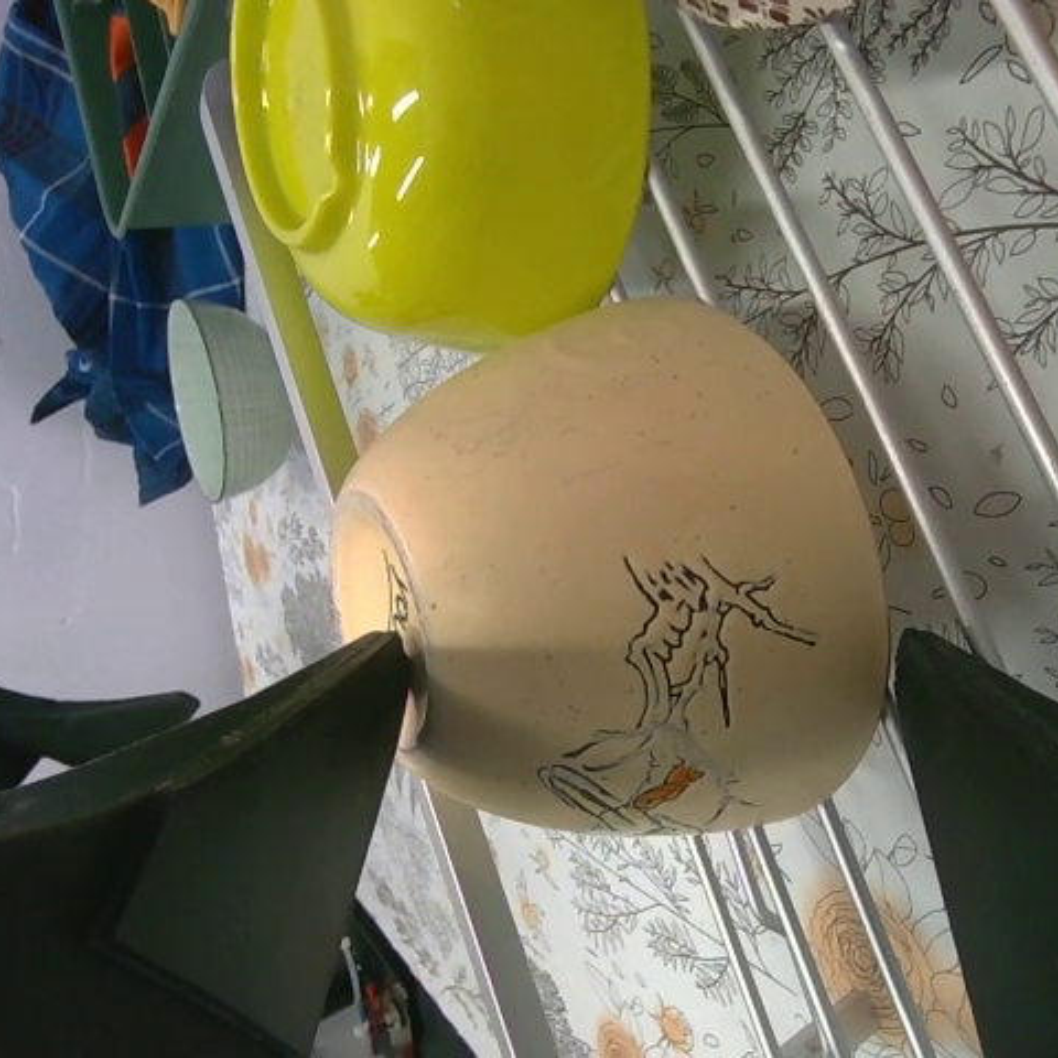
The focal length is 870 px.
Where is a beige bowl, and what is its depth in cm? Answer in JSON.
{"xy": [640, 554], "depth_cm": 12.9}
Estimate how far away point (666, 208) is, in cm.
17.1
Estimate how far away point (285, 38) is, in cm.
17.5
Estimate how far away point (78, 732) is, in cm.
45.5
